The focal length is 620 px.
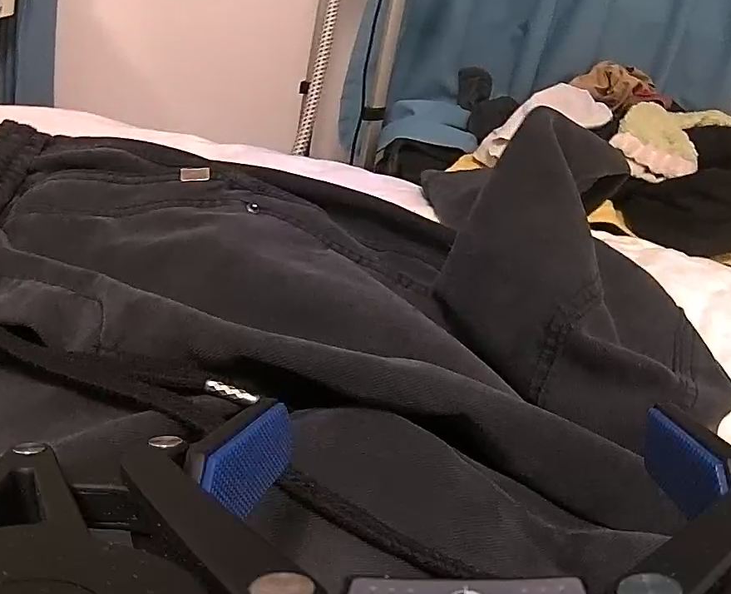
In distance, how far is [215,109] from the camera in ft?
5.18

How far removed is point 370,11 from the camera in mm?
1168

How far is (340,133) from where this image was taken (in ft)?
4.23

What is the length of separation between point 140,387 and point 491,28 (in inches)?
52.94

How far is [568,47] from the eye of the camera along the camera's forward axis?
1335 mm

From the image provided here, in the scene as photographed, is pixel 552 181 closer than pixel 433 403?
No

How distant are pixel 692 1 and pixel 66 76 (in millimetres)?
1702

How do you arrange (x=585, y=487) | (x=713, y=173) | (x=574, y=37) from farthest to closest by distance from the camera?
(x=574, y=37)
(x=713, y=173)
(x=585, y=487)

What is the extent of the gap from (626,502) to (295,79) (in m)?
1.47

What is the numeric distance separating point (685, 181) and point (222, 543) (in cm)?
104.0

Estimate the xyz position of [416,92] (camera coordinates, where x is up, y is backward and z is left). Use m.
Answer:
(0.485, -1.430, -0.113)

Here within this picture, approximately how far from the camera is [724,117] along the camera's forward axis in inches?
41.42

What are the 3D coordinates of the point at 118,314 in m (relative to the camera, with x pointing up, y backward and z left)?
(-0.009, -0.268, 0.113)

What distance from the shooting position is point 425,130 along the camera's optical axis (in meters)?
1.26

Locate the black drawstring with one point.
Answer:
[340, 511]

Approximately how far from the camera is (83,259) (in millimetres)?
337

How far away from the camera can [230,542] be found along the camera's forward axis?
0.07 metres

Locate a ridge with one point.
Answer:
(539, 218)

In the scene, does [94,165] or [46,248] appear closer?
[46,248]
